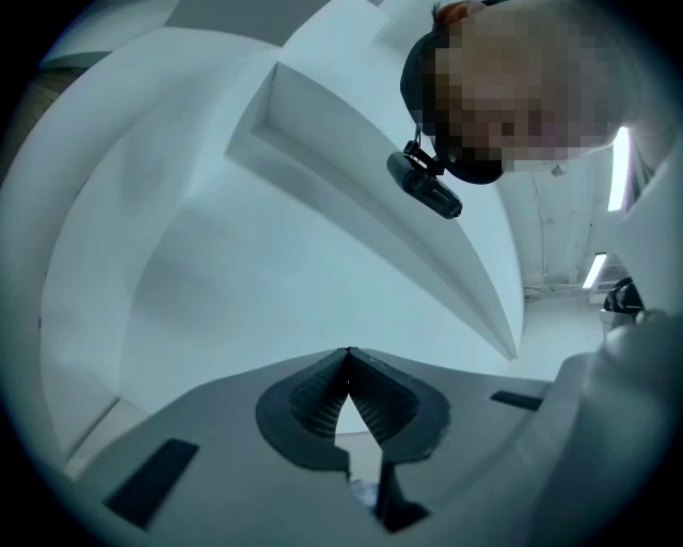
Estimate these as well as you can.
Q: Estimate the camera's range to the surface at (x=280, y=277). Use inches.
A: The camera is 12.3 inches from the surface at (x=280, y=277).
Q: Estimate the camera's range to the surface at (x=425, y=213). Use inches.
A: The camera is 15.4 inches from the surface at (x=425, y=213).
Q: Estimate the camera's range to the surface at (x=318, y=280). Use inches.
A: The camera is 13.9 inches from the surface at (x=318, y=280).
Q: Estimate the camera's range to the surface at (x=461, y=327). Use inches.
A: The camera is 27.7 inches from the surface at (x=461, y=327).
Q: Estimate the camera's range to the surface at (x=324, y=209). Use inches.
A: The camera is 14.6 inches from the surface at (x=324, y=209).
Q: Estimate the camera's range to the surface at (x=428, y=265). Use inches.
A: The camera is 22.1 inches from the surface at (x=428, y=265).
